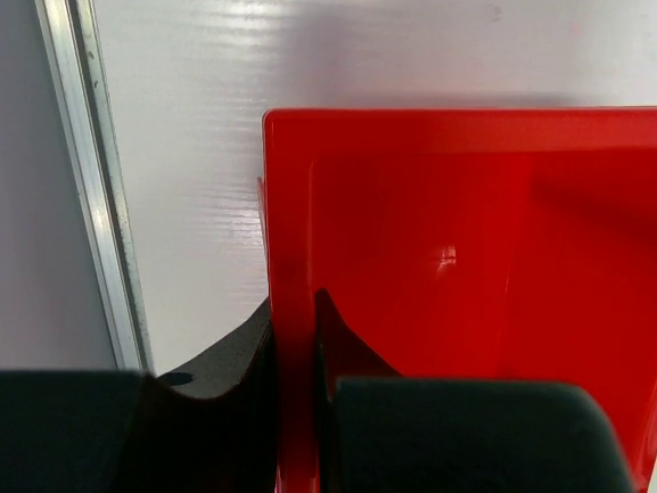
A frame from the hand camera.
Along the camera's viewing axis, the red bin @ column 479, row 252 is 209 mm out.
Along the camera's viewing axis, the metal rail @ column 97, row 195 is 206 mm out.
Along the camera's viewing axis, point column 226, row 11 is 170 mm out.
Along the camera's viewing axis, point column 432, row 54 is 179 mm out.
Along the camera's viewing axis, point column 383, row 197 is 194 mm out.
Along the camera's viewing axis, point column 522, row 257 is 207 mm out.
